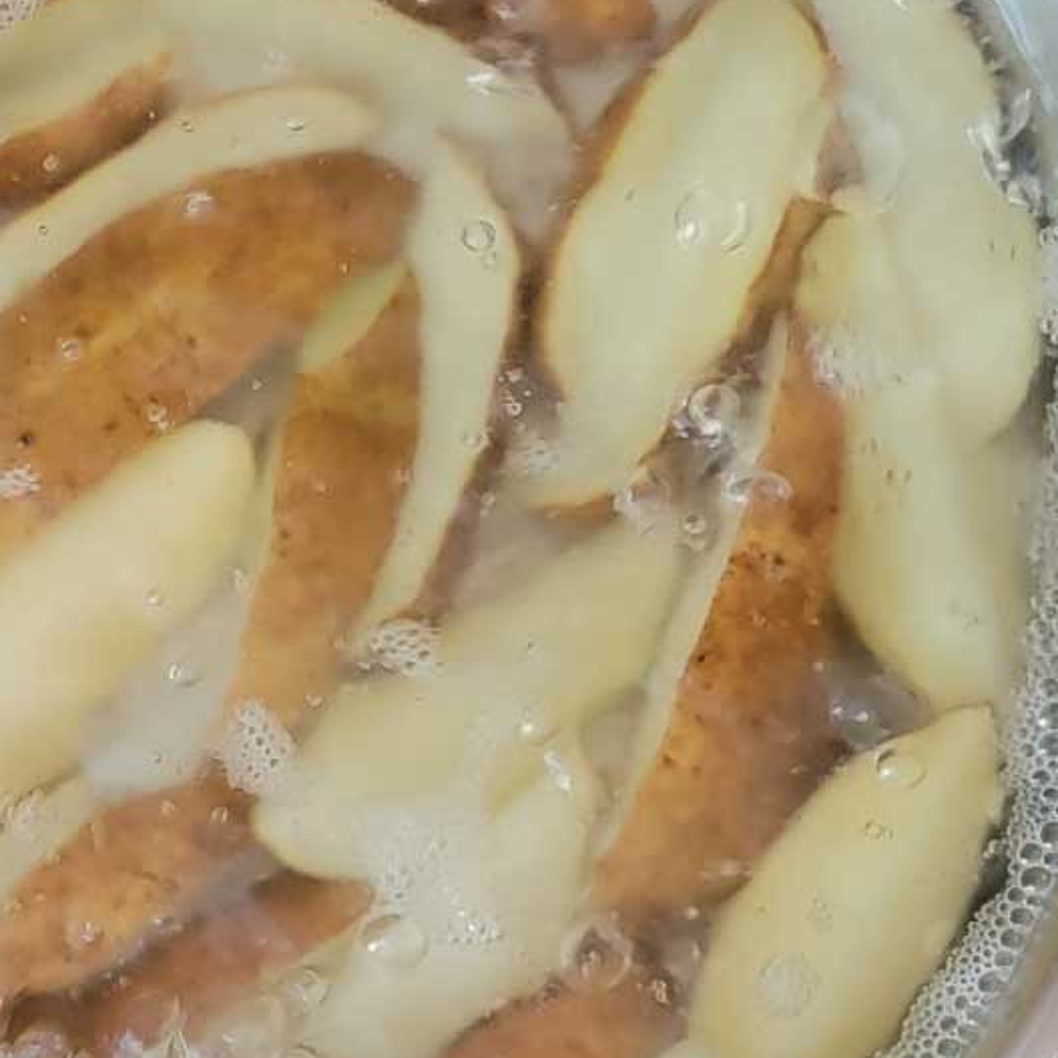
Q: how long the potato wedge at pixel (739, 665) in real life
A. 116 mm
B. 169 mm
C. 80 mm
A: C. 80 mm
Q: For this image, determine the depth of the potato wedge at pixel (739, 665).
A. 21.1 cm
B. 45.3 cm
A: B. 45.3 cm
